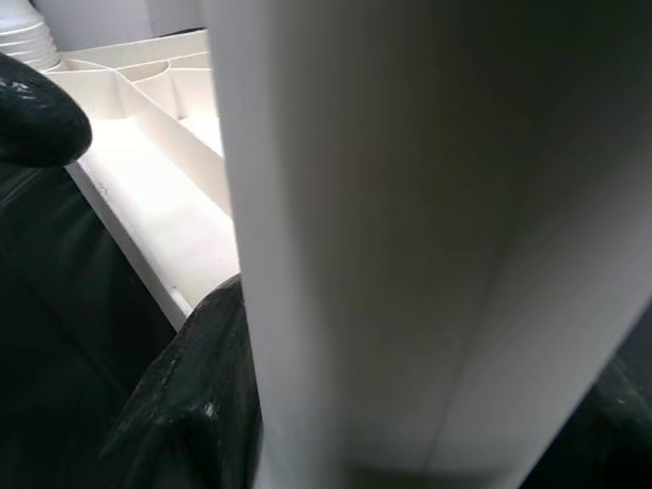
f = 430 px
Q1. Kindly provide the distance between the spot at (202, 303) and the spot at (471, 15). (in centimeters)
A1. 5.7

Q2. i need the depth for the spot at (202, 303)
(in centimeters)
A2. 7.3

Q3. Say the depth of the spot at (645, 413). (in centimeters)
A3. 5.6

